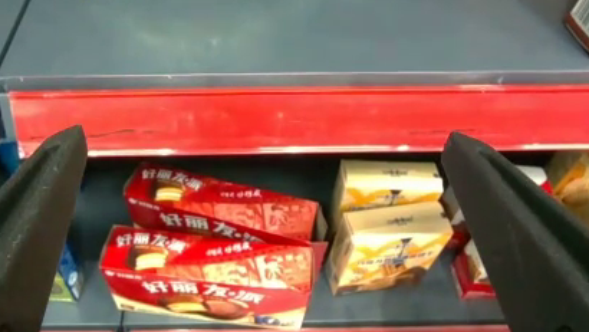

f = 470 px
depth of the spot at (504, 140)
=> 337 mm
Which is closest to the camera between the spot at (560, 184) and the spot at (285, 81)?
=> The spot at (285, 81)
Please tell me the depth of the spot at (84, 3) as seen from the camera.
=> 312 mm
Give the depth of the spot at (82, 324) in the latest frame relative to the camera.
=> 571 mm
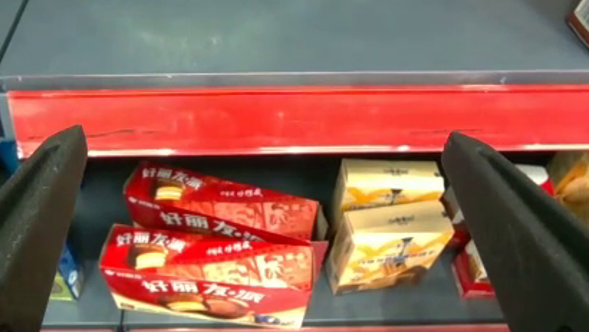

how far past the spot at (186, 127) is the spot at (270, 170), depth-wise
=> 400 mm
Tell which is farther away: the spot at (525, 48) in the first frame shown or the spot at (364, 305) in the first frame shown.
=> The spot at (364, 305) in the first frame shown
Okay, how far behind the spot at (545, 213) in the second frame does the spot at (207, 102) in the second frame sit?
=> 175 mm
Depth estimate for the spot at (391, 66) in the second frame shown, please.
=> 304 mm
